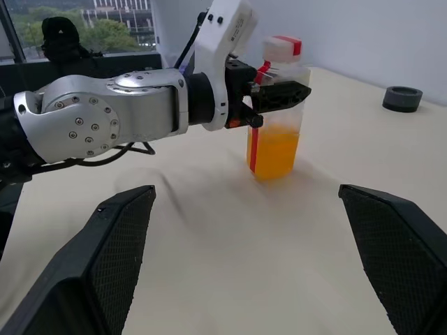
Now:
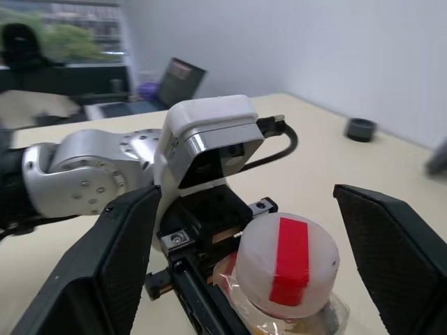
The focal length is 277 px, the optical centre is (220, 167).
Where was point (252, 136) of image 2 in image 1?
moved
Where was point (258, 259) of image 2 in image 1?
moved
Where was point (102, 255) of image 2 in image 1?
on the gripper
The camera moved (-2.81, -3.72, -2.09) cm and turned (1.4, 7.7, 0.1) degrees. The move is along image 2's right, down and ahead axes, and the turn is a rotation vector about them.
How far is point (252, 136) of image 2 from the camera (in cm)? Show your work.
Match in image 1: it moved, so can't triangulate
Depth by eye ≈ 12.9 cm
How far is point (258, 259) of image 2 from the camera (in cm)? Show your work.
Match in image 1: it moved, so can't triangulate
Depth by eye ≈ 9.5 cm
